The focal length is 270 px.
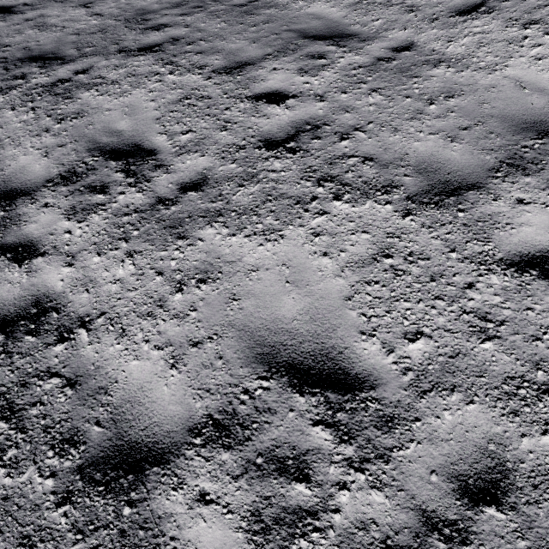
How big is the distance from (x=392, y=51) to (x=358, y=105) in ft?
4.89

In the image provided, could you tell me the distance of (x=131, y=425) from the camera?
249 centimetres

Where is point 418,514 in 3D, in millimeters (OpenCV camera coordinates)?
(1031, 1720, 1970)

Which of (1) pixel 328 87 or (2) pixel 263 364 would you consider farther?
(1) pixel 328 87

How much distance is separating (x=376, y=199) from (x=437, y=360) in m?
1.80

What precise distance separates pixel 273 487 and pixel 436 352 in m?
1.76

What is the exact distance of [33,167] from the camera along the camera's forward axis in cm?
423

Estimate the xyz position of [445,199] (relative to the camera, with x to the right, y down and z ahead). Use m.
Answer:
(1.89, -0.83, 3.03)

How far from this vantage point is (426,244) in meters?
2.84

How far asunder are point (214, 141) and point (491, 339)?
408 cm

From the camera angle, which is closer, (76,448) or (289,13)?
(76,448)

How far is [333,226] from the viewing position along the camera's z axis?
3.08 meters

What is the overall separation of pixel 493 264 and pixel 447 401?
1.40 meters

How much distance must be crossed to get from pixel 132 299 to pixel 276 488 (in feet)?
7.49

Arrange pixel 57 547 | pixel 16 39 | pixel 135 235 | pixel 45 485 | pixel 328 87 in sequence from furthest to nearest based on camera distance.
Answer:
pixel 16 39 > pixel 328 87 > pixel 135 235 > pixel 45 485 > pixel 57 547

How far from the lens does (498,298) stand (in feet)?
8.30

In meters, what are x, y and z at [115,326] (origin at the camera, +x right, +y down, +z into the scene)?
(-1.69, 0.55, 2.92)

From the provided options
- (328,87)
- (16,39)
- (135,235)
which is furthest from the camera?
(16,39)

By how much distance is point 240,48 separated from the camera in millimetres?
5090

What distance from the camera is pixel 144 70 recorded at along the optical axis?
16.7ft

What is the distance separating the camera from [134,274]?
10.4ft

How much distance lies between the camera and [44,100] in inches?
198
